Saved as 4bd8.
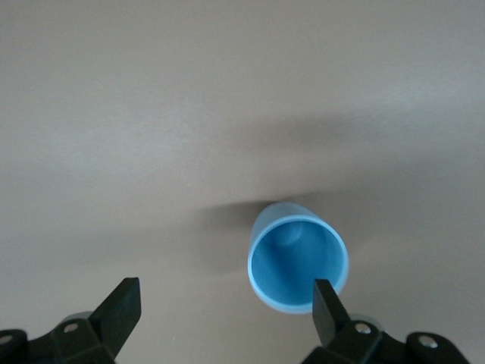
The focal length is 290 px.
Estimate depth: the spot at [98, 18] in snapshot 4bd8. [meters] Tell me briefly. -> 0.286 m, roughly.
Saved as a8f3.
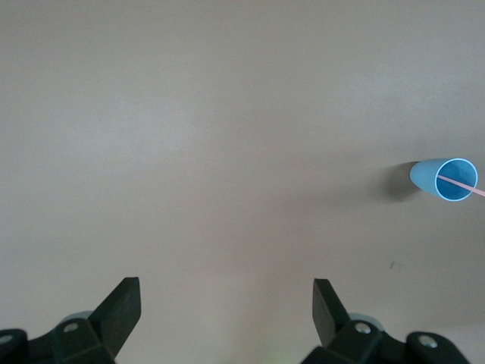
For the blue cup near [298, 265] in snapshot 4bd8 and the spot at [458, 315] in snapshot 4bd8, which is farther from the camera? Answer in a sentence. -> That's the spot at [458, 315] in snapshot 4bd8.
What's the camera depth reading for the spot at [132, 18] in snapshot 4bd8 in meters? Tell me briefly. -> 0.286 m or so.
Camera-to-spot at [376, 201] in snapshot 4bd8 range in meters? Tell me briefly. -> Approximately 0.319 m.
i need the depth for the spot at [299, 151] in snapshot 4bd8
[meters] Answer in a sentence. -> It's 0.310 m away.
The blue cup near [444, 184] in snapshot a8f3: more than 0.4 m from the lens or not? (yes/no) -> yes
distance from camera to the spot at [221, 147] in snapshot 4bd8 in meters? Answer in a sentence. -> The depth is 0.308 m.
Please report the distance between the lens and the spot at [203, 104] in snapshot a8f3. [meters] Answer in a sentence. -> It's roughly 0.605 m from the lens.
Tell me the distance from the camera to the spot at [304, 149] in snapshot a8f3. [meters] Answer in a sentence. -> I'd say 0.620 m.
